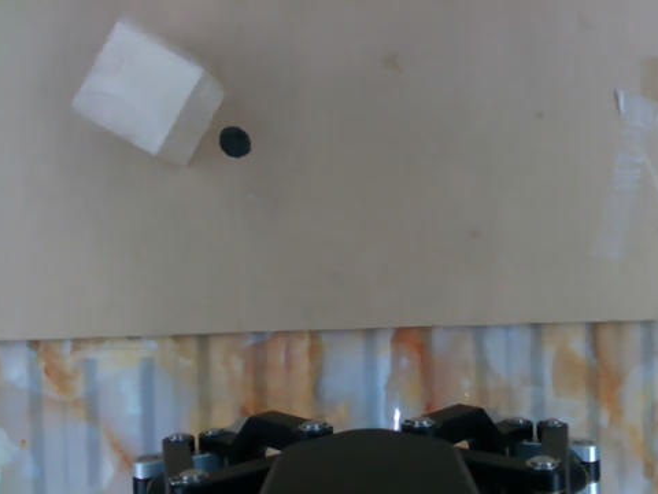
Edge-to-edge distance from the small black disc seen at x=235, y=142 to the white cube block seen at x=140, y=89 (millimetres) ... 9 mm
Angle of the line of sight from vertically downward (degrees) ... 4 degrees
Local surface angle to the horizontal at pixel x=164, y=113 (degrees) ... 3 degrees
